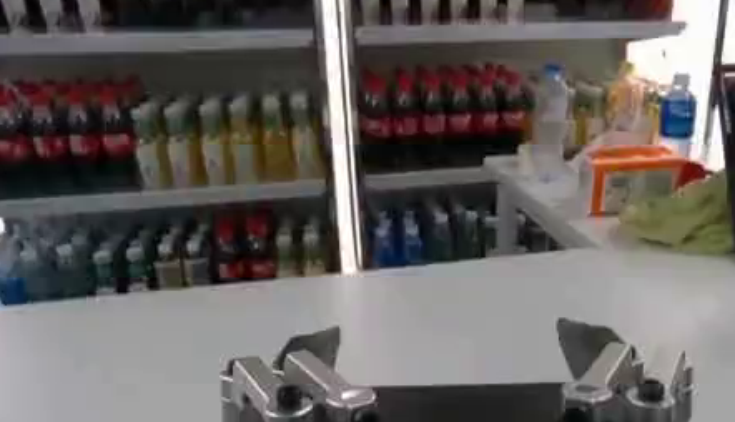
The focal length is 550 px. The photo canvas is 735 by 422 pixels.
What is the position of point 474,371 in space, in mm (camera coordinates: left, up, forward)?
(-94, -139, 468)

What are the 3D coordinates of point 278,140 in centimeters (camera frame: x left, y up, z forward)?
(21.2, 17.2, 138.8)

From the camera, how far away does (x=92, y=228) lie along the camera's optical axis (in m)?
1.583

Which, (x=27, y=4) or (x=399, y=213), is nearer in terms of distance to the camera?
(x=27, y=4)

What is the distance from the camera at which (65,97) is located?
4.573 ft

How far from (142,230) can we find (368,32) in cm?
81.4

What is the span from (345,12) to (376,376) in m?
0.928

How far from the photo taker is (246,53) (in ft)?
5.426

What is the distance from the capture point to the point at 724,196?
2.212ft

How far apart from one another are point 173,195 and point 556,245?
995 millimetres

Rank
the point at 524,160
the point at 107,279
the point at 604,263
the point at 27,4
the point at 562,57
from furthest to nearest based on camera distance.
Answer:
the point at 562,57 > the point at 107,279 > the point at 27,4 > the point at 524,160 > the point at 604,263

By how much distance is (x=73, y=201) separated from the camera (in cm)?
135.6

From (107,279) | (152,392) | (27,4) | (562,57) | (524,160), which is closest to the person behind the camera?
(152,392)

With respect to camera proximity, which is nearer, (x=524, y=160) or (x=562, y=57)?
(x=524, y=160)

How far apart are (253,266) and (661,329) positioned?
3.623 feet

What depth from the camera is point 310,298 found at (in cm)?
62.7

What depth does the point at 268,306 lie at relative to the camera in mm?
612

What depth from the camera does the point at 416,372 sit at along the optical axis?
0.473 metres

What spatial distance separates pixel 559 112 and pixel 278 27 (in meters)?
0.722

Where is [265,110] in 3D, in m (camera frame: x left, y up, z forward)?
(0.241, 0.242, 1.372)

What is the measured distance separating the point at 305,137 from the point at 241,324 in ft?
2.814

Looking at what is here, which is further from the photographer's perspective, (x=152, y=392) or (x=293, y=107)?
(x=293, y=107)

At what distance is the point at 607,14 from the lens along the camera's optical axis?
140.4 cm
